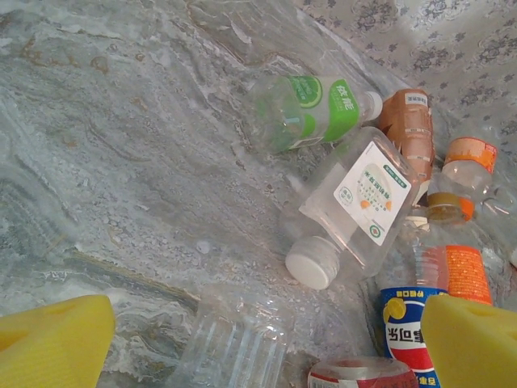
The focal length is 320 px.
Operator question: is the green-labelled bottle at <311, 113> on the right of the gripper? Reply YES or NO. YES
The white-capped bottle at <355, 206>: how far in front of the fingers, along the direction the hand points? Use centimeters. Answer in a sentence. For the fingertips to be even with the white-capped bottle at <355, 206>, the arm must advance 16.6 cm.
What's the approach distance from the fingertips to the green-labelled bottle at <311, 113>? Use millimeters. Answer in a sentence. The remaining forward travel before the fingers are even with the green-labelled bottle at <311, 113> is 204 mm.
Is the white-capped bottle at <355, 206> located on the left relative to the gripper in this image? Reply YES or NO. NO
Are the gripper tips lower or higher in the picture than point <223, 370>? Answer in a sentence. In the picture, the gripper tips appear higher than point <223, 370>.
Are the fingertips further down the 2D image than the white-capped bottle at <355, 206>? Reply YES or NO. YES.
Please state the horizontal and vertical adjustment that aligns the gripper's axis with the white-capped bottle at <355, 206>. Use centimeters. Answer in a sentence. The alignment correction needed for the white-capped bottle at <355, 206> in the gripper's frame is 7.5 cm right and 5.1 cm down.
